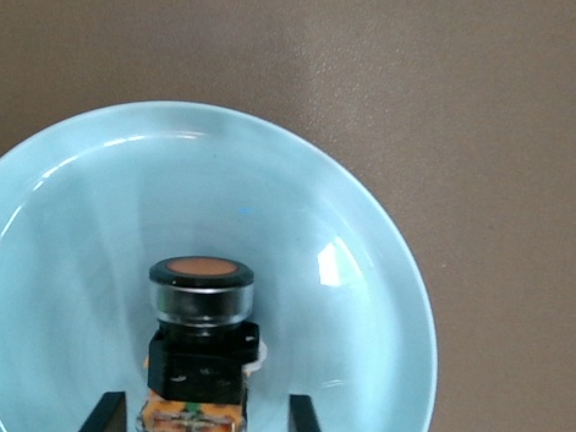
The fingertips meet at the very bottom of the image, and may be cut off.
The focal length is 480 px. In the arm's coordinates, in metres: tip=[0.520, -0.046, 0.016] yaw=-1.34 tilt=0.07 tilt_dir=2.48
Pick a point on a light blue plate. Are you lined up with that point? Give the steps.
Light blue plate: pixel (36, 318)
Going straight down, the gripper lands at: (210, 420)
Offset right in the image: about -0.068 m
Offset up in the image: about 0.031 m
Image right, in the arm's axes = (cos(yaw), sin(yaw)) = (cos(-1.34), sin(-1.34)) = (0.229, -0.973)
Image up, in the arm's axes = (-sin(yaw), cos(yaw)) = (0.973, 0.229)
Move = offset right * image right + offset up * image up = -0.068 * (0.229, -0.973) + 0.031 * (0.973, 0.229) = (0.015, 0.073) m
Goal = tip + move = (0.520, -0.046) + (0.015, 0.073) = (0.535, 0.027) m
Distance to move = sqrt(0.015^2 + 0.073^2) = 0.075 m
Lined up (within 0.02 m)? 0.075 >= 0.02, so no
